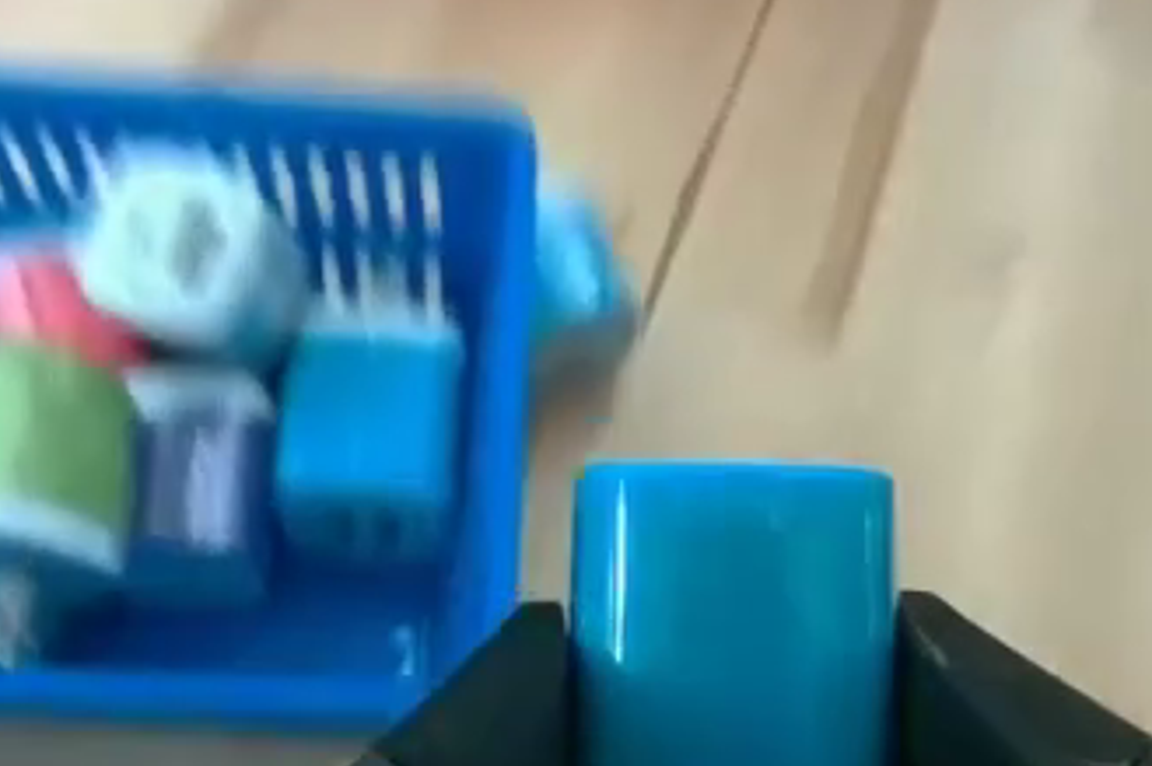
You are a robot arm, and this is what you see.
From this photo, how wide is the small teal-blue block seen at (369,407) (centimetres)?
about 3.1 centimetres
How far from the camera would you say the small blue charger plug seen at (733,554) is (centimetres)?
about 9.1 centimetres
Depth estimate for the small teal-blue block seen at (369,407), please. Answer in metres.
about 0.205 metres
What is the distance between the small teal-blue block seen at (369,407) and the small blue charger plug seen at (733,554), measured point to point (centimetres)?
about 12.8 centimetres
